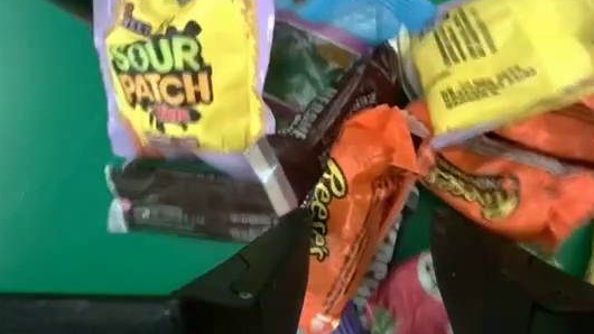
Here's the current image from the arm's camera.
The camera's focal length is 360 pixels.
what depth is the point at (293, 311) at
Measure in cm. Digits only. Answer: 8.2
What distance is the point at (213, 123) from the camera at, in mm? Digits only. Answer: 126
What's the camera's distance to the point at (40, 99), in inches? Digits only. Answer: 6.9
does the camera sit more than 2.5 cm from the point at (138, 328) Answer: yep
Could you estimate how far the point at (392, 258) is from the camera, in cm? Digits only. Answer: 12.9
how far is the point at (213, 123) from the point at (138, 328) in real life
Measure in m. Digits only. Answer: 0.095
